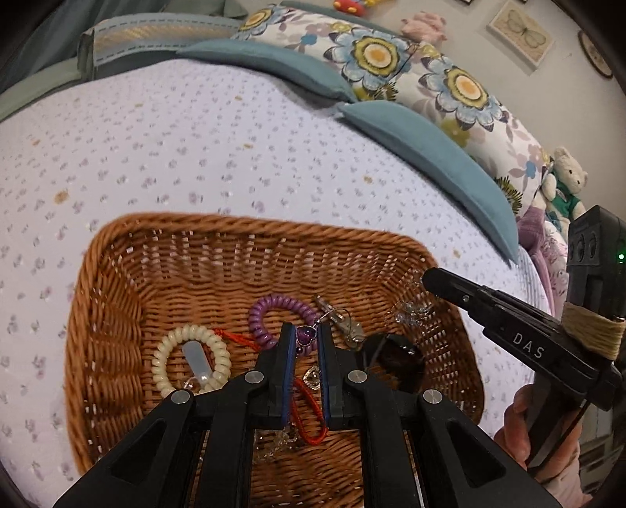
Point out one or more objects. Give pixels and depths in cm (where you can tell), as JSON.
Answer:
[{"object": "wicker basket", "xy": [250, 234], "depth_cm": 16.2}, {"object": "purple heart pendant", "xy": [306, 333]}]

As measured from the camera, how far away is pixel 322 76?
0.47 meters

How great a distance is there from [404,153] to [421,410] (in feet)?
1.97

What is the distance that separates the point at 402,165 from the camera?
51.2 cm

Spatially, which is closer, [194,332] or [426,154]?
[194,332]

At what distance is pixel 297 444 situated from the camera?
0.13m

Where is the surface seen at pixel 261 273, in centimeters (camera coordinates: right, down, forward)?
(-3.5, 0.5, 18.3)

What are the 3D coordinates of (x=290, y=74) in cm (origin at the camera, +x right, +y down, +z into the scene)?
(-4.7, -50.5, 48.4)

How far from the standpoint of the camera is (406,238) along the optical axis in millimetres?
220

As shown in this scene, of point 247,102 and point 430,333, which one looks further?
point 247,102

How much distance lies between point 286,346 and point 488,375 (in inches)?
12.81

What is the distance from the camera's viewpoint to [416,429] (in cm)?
6.0

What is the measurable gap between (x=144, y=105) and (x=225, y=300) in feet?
1.44

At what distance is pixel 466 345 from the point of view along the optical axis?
0.17 meters

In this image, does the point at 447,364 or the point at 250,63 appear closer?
the point at 447,364

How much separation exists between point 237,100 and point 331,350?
55.0 centimetres

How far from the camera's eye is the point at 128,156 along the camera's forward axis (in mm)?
222

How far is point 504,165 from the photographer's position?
53.0cm
